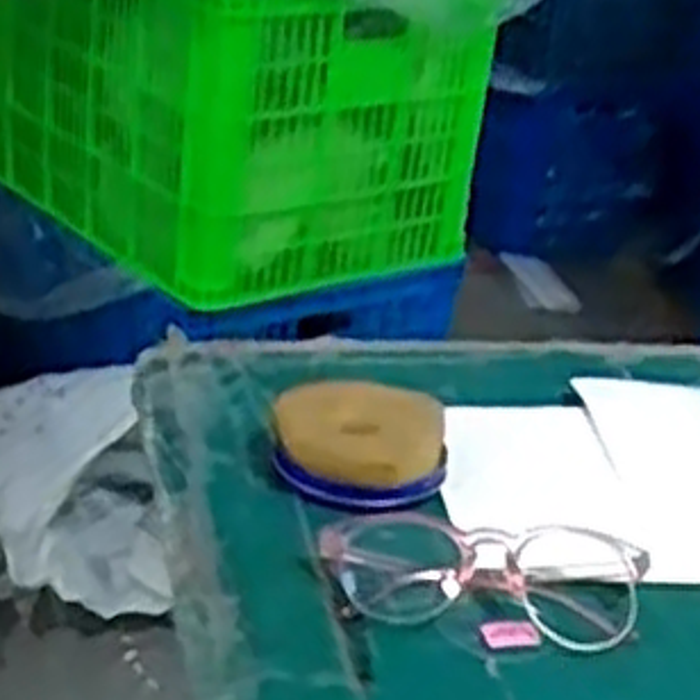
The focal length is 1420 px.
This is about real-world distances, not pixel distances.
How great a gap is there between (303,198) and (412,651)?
3.862ft

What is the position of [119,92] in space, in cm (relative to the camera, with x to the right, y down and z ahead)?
(-27.2, -30.3, 168.1)

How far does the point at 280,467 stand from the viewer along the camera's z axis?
0.606 metres

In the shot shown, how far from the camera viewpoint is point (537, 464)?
658 millimetres

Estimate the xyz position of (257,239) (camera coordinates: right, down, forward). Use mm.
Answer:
(-106, -126, 1635)

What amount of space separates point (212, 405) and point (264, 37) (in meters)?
0.986

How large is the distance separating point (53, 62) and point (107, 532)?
2.101 feet

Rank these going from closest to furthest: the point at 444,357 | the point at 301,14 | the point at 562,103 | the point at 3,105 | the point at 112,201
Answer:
the point at 444,357 < the point at 301,14 < the point at 112,201 < the point at 3,105 < the point at 562,103

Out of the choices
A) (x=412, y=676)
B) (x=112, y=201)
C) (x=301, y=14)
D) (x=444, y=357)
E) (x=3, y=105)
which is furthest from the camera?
(x=3, y=105)

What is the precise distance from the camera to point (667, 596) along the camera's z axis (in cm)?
55.3

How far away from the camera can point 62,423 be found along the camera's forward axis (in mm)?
1643

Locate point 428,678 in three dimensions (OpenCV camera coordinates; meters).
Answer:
(0.028, 0.116, 0.499)

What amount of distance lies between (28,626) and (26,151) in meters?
0.668

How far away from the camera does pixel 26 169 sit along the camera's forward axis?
6.348 ft

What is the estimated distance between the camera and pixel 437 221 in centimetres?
185.1

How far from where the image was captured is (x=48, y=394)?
1.632m

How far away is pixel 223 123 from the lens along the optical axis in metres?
1.612

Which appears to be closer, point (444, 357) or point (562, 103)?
point (444, 357)

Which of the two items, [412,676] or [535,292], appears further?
[535,292]

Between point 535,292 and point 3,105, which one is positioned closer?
point 3,105

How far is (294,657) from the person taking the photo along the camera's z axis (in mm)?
502

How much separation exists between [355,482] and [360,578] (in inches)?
2.00

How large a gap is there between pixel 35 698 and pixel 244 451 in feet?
3.444
